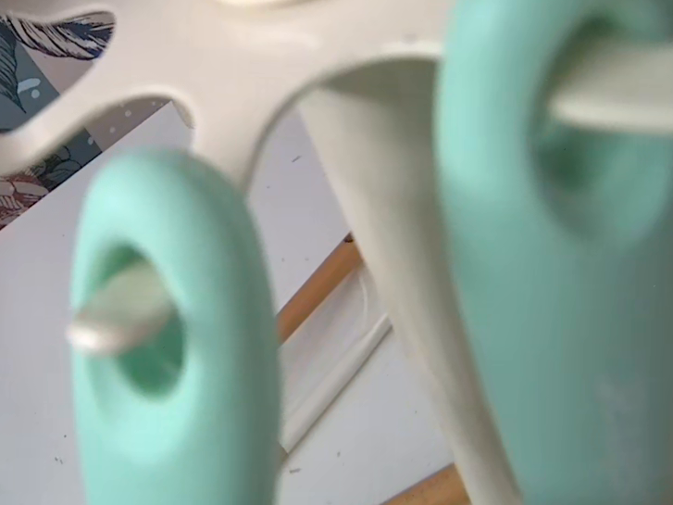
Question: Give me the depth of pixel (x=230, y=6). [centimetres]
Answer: Approximately 7.5 centimetres

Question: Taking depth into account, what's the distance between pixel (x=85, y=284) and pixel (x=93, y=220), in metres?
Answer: Approximately 0.007 metres

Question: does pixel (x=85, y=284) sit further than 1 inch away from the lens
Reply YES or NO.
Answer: YES

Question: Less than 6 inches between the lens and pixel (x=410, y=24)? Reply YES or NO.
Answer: YES

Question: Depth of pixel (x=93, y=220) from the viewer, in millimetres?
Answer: Approximately 56 millimetres

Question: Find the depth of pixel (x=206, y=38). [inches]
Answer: Approximately 3.0 inches

